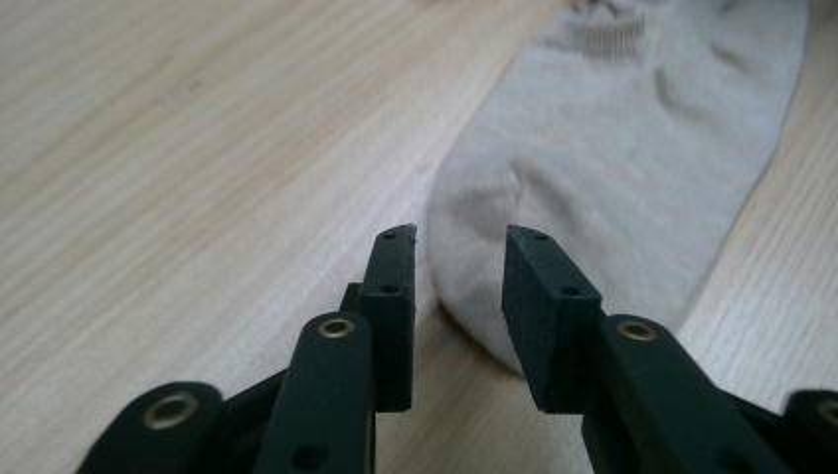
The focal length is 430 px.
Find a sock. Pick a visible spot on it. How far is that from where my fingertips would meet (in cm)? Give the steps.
Where the fingertips would meet: at (455, 265), depth ~ 11.4 cm
Sock: at (615, 145), depth ~ 13.8 cm
Ahead = object depth - fingertip depth = 13.8 - 11.4 = 2.4 cm
Right of the fingertips ~ 5.4 cm
Down from the fingertips ~ -3.7 cm
Total distance = sqrt(ahead**2 + right**2 + down**2) = sqrt(2.4**2 + 5.4**2 + (-3.7)**2) = 7.0 cm
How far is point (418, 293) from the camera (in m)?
0.122
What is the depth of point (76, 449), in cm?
10.9
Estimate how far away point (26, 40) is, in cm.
17.9
